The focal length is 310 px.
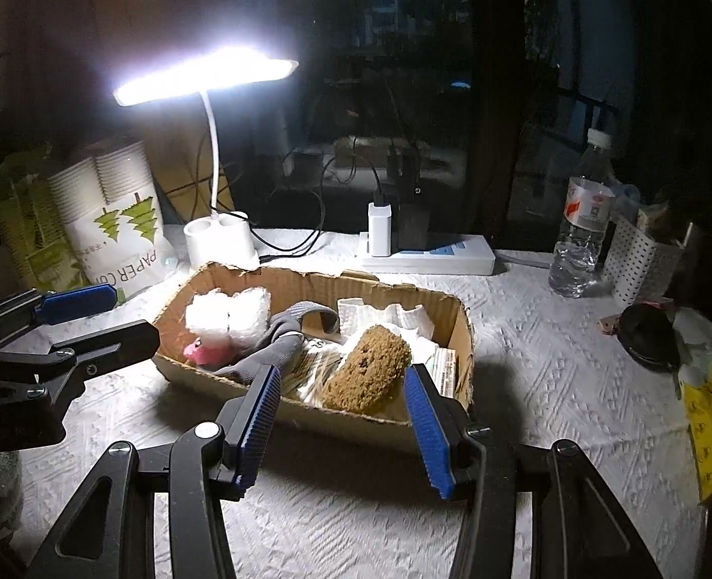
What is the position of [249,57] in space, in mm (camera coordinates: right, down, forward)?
(-81, -182, 184)

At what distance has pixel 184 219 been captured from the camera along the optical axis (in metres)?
0.51

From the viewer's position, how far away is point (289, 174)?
0.45m

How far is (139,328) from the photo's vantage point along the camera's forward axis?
11.3 centimetres

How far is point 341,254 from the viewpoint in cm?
45.4

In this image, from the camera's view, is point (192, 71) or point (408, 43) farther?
point (408, 43)

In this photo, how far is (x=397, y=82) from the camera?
38.6 centimetres

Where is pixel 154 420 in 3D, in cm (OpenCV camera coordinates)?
(-18.5, 12.2, 22.6)

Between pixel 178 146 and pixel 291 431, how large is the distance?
464 millimetres

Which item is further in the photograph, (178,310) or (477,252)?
(477,252)

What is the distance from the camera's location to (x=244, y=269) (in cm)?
30.6

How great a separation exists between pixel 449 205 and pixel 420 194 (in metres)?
0.13

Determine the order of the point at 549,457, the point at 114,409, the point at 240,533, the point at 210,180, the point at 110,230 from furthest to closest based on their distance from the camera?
the point at 210,180
the point at 110,230
the point at 114,409
the point at 240,533
the point at 549,457

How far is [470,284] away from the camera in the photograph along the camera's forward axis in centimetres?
39.2

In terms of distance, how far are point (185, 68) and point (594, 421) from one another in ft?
1.52

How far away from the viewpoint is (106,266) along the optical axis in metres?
0.32

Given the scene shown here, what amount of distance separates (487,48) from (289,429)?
0.54m

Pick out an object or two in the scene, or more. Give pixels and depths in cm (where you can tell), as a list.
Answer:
- lit white desk lamp (220,239): 38.1 cm
- water bottle (581,234)
- brown plush (367,371): 20.6 cm
- shallow cardboard box (377,421): 17.3 cm
- black pouch (647,335)
- grey glove (266,350): 21.7 cm
